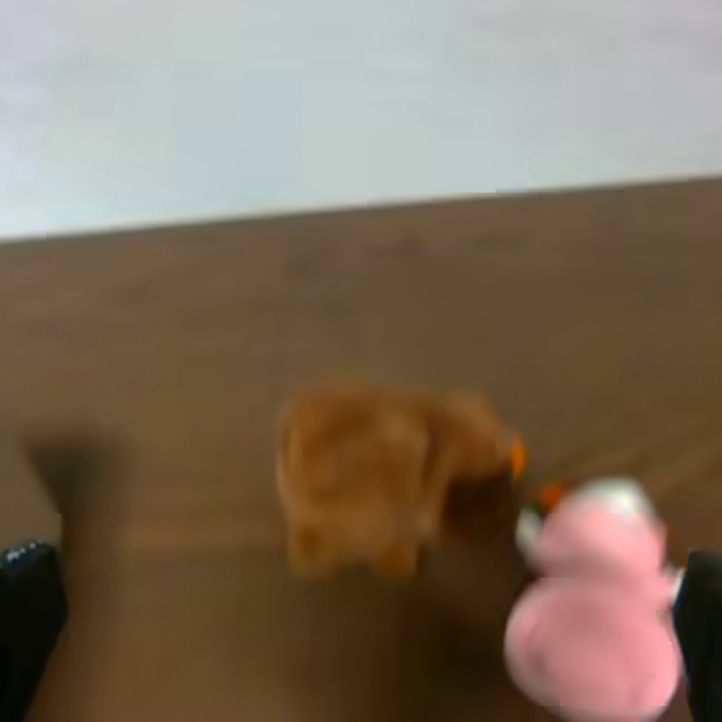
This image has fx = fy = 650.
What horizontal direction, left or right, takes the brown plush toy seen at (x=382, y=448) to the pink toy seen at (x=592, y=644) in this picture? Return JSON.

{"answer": "right"}

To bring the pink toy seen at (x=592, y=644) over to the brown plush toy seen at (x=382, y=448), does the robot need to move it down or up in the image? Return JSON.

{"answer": "up"}

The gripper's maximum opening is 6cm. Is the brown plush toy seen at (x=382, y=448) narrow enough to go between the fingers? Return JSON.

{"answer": false}

